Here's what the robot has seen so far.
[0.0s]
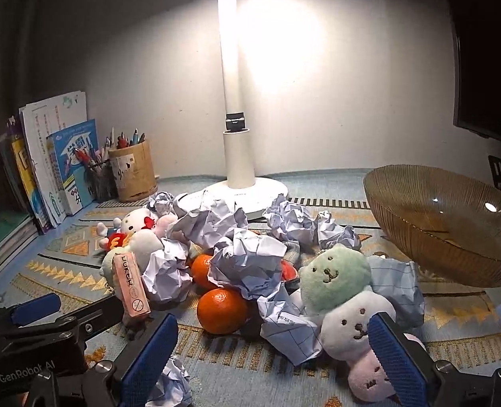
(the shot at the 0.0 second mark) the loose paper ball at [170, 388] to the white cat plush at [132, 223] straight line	9.6 inches.
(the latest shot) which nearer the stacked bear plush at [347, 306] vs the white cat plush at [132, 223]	The stacked bear plush.
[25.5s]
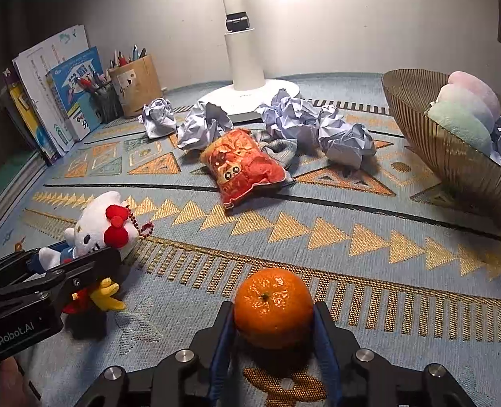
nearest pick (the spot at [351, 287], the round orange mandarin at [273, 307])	The round orange mandarin at [273, 307].
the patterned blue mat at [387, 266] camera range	5.0 inches.
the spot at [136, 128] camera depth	15.6 inches.
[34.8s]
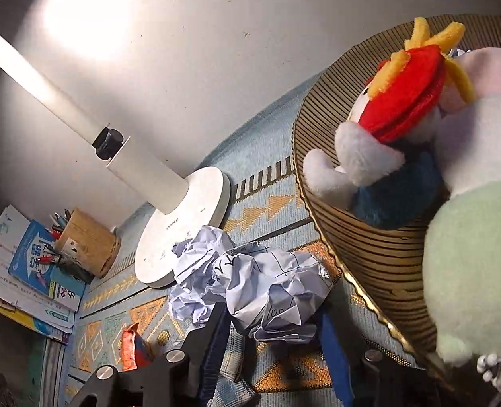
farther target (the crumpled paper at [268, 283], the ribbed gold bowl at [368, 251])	The crumpled paper.
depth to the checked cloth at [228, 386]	4.2 inches.
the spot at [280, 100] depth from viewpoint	10.6 inches.
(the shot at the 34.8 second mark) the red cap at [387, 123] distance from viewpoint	1.9 inches.
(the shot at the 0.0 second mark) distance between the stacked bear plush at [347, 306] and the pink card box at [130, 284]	6.5 inches.
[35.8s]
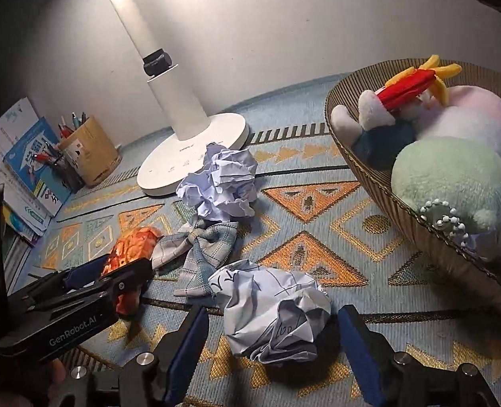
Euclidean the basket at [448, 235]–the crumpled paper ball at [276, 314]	2.8 inches.
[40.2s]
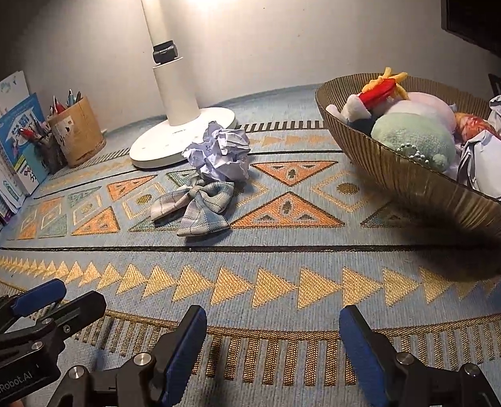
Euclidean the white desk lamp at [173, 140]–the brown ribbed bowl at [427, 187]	11.3 inches.
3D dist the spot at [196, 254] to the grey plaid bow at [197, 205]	1.6 inches.
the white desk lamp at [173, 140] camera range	11.9 inches.
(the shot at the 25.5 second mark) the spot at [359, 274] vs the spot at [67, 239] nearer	The spot at [359, 274].
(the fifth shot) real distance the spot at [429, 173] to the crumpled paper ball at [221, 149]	6.1 inches.
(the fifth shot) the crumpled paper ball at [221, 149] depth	7.9 inches.
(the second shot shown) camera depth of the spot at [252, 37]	12.0 inches.
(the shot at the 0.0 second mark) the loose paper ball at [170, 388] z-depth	4.3 inches.
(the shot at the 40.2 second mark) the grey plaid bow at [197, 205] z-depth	7.5 inches.
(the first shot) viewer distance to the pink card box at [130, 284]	6.9 inches.
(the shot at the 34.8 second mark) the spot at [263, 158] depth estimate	10.3 inches.
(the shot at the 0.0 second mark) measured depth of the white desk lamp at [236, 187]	16.9 inches.
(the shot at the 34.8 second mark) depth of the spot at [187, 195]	11.3 inches.
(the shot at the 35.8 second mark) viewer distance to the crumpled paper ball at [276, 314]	3.7 inches.
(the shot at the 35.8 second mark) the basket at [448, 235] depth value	2.2 inches.
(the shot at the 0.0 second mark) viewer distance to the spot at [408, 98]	13.9 inches.
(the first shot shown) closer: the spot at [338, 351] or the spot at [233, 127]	The spot at [338, 351].
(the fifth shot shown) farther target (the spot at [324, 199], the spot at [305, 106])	The spot at [305, 106].
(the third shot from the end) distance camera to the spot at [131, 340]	6.1 inches.
